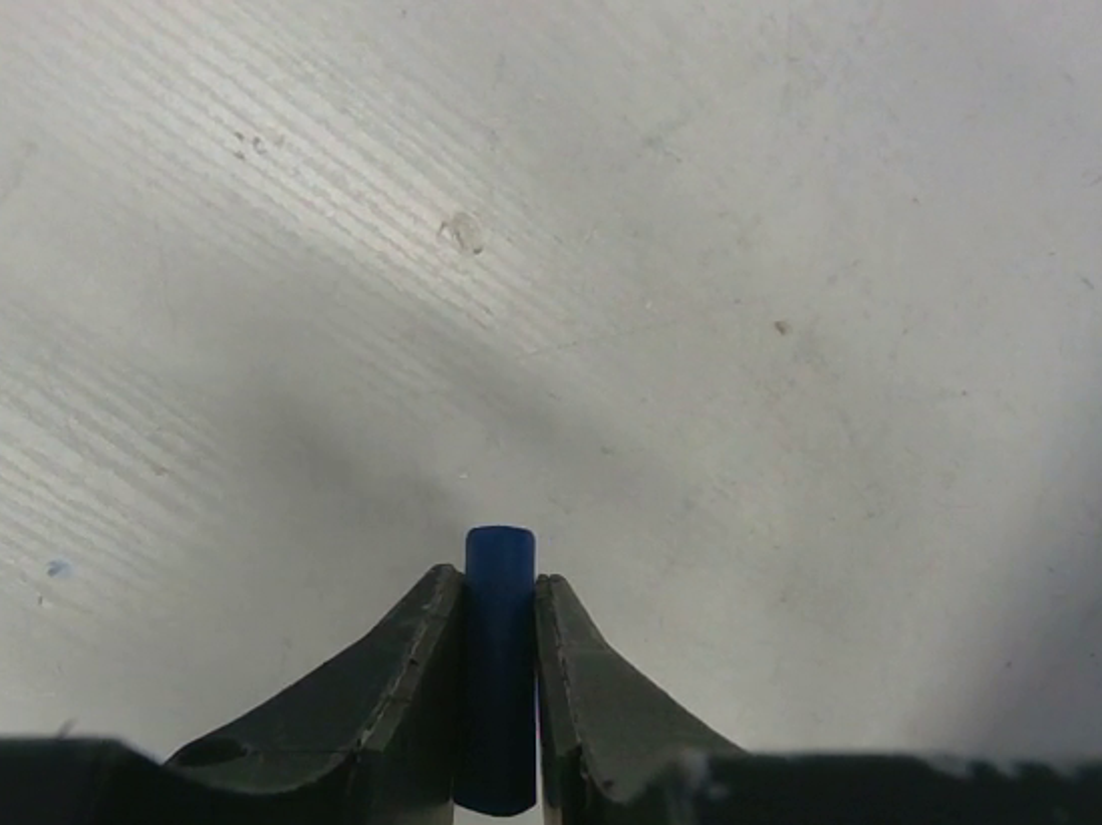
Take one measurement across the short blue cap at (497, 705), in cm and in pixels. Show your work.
True span ≈ 4.2 cm
Edges: (494, 816), (502, 527)
Span in the image = √((502 − 494)² + (816 − 527)²) = 289 px
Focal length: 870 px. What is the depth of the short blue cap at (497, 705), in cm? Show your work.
Depth = focal length × true span / span in the image = 870 × 4.2 / 289 = 12.6 cm
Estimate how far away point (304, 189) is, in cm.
16.0
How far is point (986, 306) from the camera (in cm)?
20.2
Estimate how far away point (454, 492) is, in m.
0.18
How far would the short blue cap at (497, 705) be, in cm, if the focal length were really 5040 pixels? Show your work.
Depth = focal length × true span / span in the image = 5040 × 4.2 / 289 = 73.2 cm
